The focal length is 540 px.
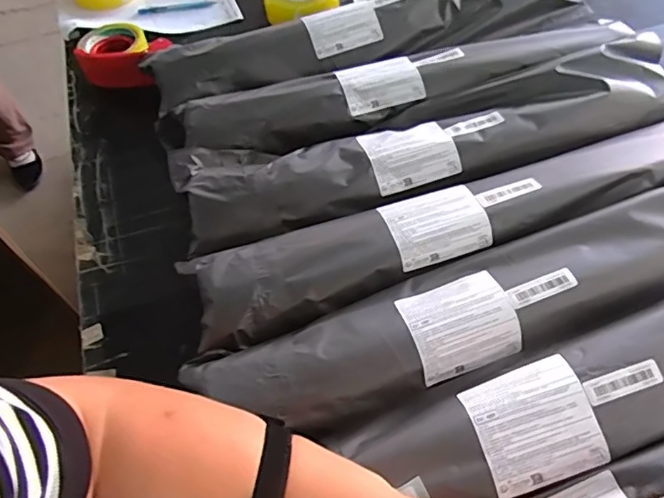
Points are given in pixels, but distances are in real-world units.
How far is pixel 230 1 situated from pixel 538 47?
1.854 ft

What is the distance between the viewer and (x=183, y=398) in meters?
0.376

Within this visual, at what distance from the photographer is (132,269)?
0.655m

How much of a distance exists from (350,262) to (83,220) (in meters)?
0.391

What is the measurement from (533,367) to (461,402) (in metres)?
0.072

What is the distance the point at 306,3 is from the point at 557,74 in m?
0.424

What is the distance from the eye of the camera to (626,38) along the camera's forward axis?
688 millimetres

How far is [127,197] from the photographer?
72.1cm

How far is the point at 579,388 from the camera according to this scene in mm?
446

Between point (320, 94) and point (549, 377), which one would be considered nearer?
point (549, 377)

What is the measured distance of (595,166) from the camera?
0.578 meters

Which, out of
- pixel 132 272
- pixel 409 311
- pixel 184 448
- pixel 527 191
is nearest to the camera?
pixel 184 448

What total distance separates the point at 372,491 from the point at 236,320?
21.6 cm

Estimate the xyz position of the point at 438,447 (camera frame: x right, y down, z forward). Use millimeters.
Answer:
(86, 160, 432)

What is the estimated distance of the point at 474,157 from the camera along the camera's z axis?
2.022ft

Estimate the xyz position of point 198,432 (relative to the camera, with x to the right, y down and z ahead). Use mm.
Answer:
(-89, 122, 359)

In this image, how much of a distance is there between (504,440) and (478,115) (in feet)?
1.250

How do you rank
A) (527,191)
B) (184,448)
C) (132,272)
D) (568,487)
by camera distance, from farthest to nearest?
(132,272) → (527,191) → (568,487) → (184,448)

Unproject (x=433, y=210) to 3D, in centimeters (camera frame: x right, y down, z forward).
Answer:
(10.6, -4.0, 55.7)

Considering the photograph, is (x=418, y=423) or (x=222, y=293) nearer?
(x=418, y=423)

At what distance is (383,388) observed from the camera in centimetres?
48.2

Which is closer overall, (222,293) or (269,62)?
(222,293)

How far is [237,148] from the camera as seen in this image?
669 mm
